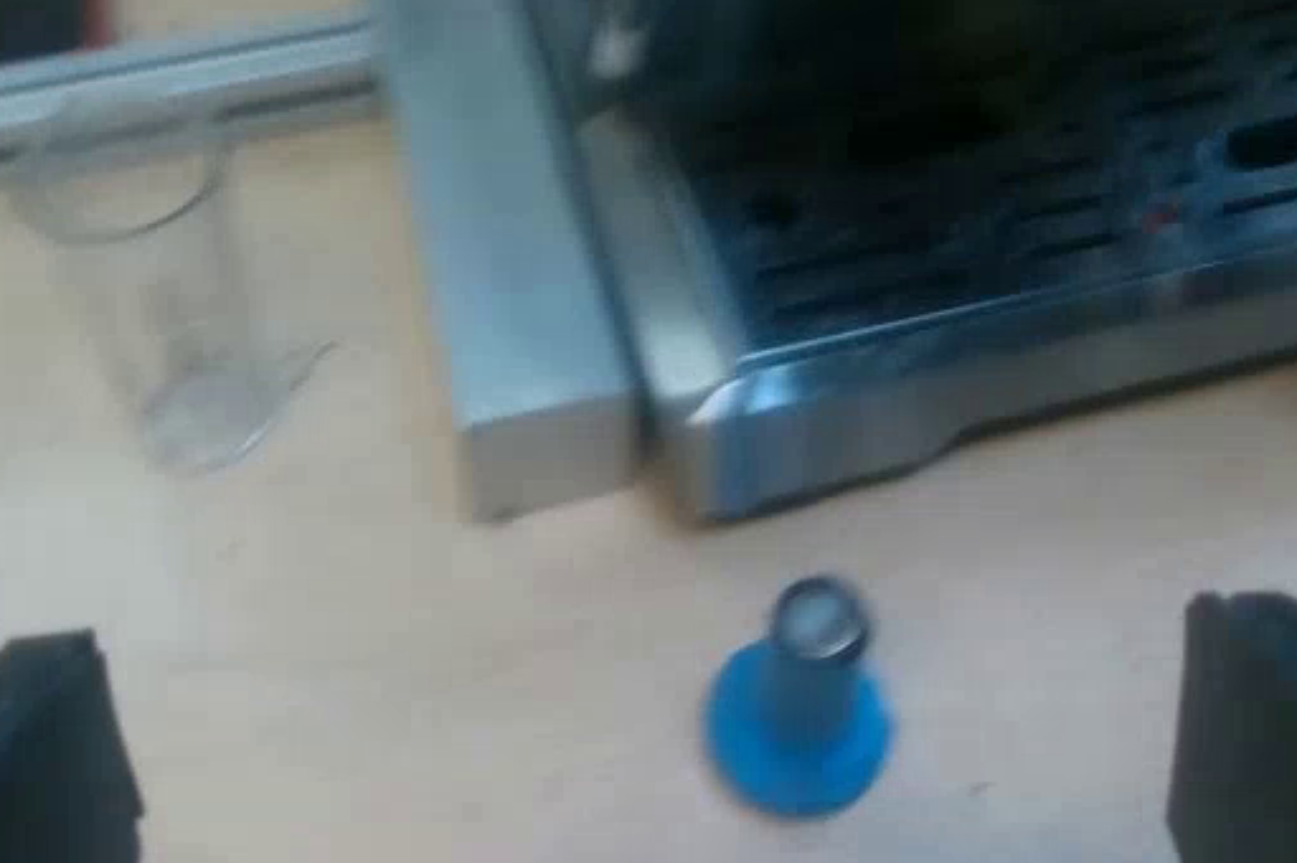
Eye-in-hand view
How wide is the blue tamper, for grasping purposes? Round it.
2 inches
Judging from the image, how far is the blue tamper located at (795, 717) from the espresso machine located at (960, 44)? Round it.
10 inches
